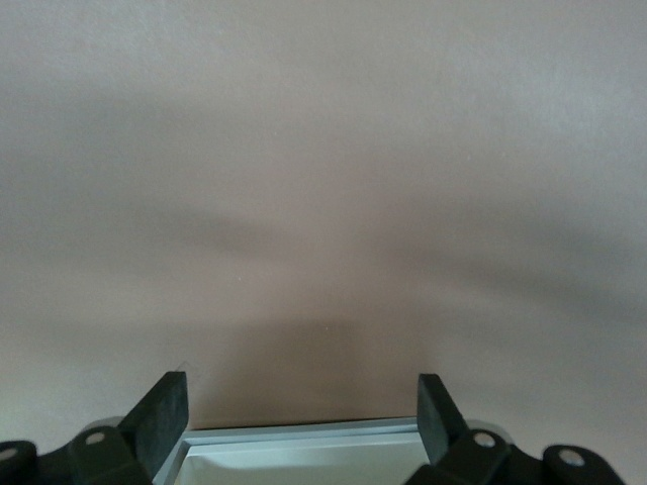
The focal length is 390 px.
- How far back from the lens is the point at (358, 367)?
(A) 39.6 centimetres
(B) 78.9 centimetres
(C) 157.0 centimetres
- A
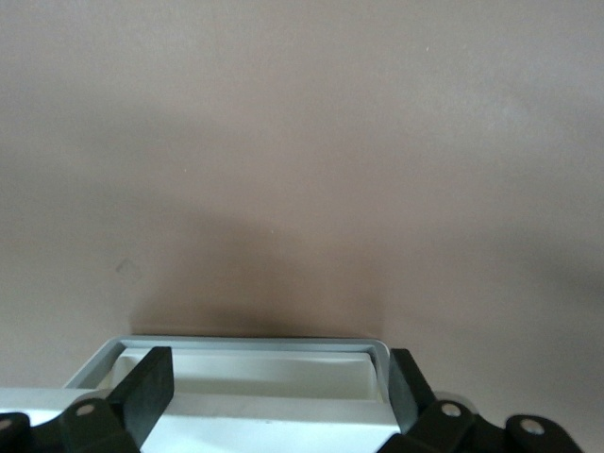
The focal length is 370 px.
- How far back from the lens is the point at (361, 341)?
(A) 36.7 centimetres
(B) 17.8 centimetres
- A
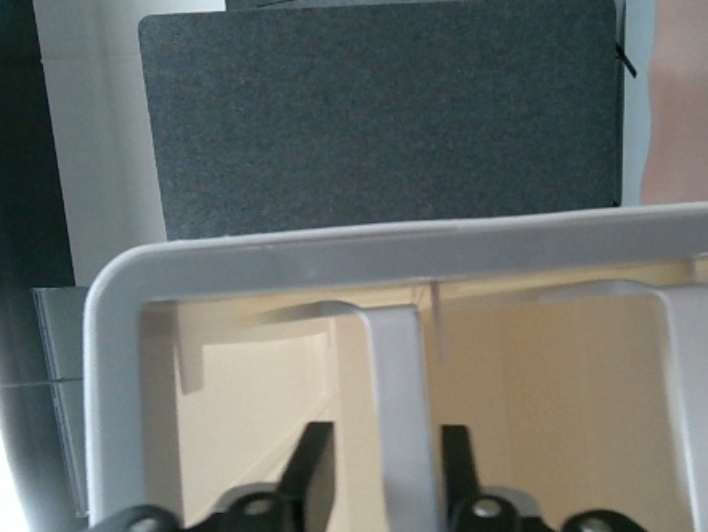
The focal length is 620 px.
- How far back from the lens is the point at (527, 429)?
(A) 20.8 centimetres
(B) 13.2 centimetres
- A
